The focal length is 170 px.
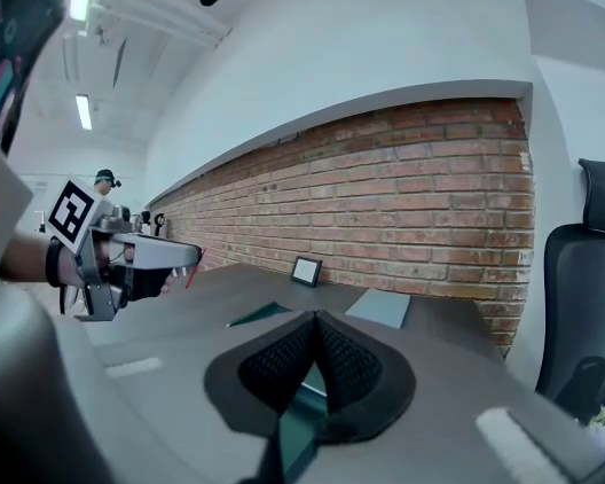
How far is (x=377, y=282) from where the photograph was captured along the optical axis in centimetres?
60.0

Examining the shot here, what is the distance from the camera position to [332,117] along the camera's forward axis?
0.548m

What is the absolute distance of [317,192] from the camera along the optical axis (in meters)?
0.702

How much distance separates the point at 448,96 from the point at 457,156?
197 millimetres

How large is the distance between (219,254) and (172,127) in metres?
1.854

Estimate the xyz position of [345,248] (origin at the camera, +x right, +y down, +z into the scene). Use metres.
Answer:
(0.168, 0.026, 0.661)

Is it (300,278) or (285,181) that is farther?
(285,181)

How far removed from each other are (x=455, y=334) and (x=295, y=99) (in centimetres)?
92.8

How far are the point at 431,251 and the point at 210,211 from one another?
1.451 m

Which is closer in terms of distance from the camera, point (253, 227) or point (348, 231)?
point (348, 231)

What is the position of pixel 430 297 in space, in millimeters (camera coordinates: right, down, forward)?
(423, 196, 480)

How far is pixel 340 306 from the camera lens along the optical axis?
20.42 inches

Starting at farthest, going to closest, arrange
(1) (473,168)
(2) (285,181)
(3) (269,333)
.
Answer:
(2) (285,181) > (1) (473,168) > (3) (269,333)

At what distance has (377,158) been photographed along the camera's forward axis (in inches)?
21.18

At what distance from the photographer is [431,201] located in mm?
455

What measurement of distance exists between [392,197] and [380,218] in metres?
0.083

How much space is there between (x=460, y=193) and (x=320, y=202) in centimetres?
51.6

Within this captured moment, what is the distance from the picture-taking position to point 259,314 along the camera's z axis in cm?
37.0

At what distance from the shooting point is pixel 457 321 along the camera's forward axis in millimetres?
334

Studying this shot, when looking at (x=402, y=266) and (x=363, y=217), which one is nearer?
(x=402, y=266)

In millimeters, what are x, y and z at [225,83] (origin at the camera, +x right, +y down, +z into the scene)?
(-563, -1070, 859)

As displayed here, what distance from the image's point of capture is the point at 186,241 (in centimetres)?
174.2

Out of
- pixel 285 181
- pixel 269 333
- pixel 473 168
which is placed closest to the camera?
pixel 269 333
